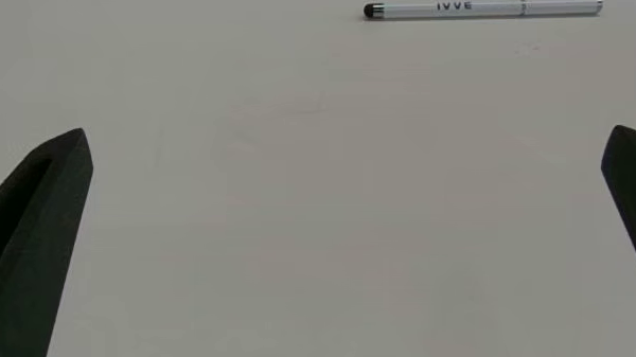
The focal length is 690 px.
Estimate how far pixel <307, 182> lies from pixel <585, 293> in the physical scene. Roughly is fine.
118 millimeters
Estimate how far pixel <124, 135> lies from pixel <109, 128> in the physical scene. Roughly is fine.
9 millimeters
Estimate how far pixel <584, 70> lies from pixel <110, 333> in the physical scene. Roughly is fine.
271 millimeters
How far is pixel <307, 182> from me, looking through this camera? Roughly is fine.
294 millimeters
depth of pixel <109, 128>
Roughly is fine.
323 millimeters
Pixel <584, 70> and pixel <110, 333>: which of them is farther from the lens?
pixel <584, 70>
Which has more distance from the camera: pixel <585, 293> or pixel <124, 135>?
pixel <124, 135>
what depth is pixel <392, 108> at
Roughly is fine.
336 millimeters
